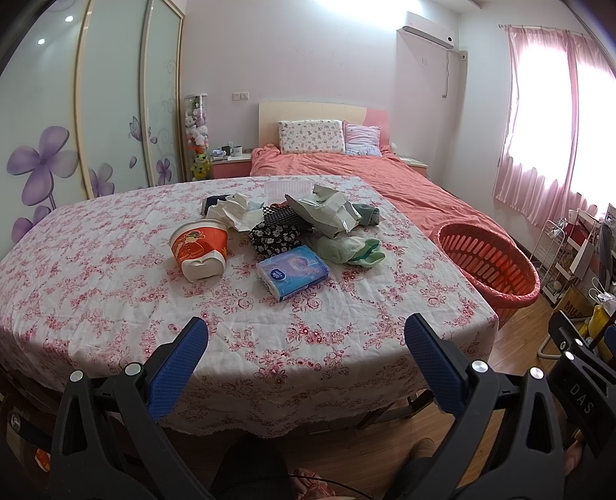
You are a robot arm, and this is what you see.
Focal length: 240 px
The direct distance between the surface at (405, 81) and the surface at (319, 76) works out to 1.118 m.
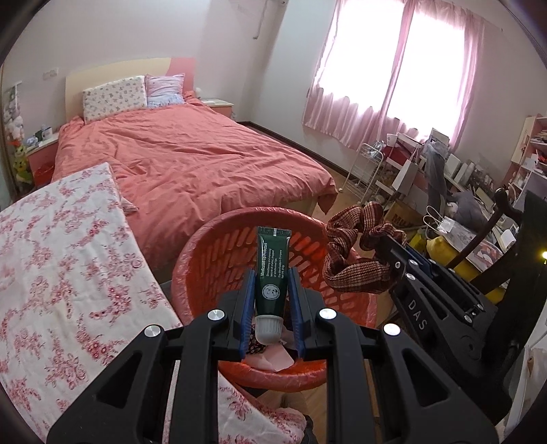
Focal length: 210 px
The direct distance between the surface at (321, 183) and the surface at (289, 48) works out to 2.375 m.
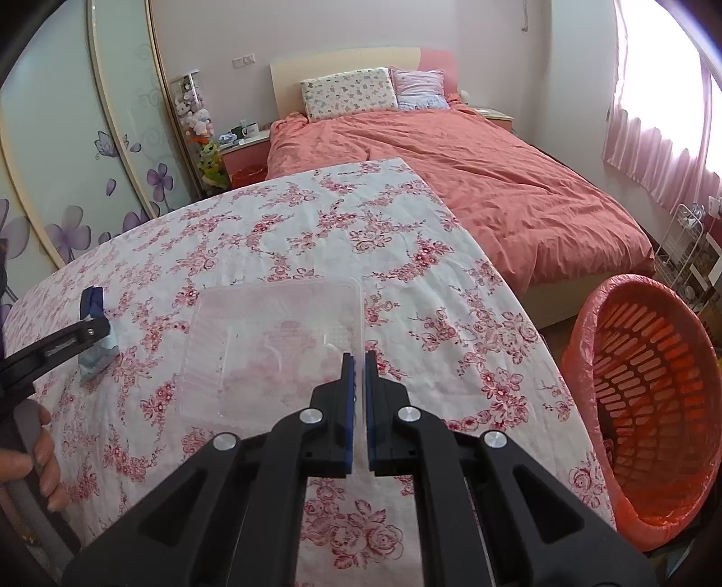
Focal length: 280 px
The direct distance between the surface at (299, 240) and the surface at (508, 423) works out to 0.226 m.
